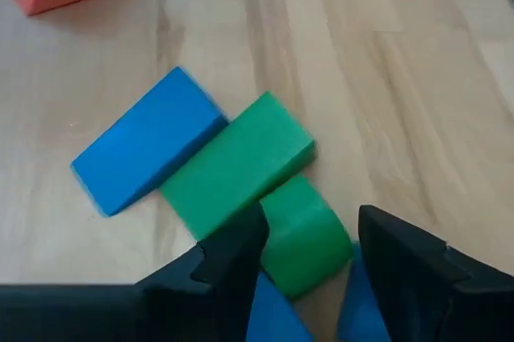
To shift a zoomed-in viewing window from the green block @ column 260, row 150 over to the blue block @ column 174, row 121, would the window move right or left?
A. left
B. right
Answer:
A
The gripper is over the green block @ column 260, row 150 and must go to the blue block @ column 174, row 121. Which way across the image should it move, left or right?
A. left
B. right
Answer:
A
